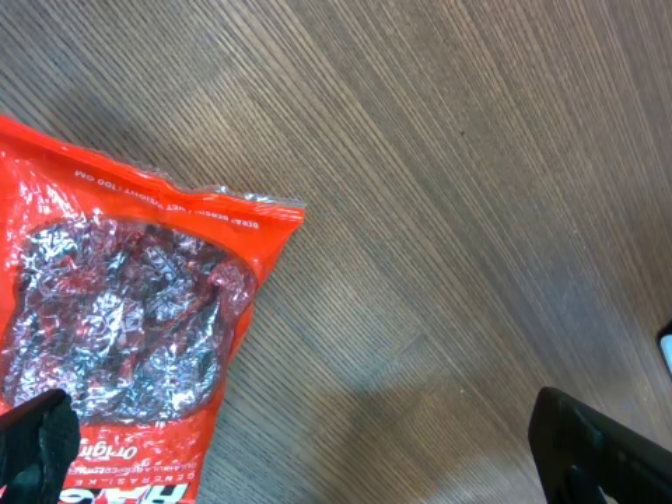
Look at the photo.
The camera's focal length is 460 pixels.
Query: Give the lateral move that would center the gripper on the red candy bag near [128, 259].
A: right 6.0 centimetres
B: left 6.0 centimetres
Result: B
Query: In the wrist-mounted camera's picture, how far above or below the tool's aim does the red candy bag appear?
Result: Up 0.2 centimetres
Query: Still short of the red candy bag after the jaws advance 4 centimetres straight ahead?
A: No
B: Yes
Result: B
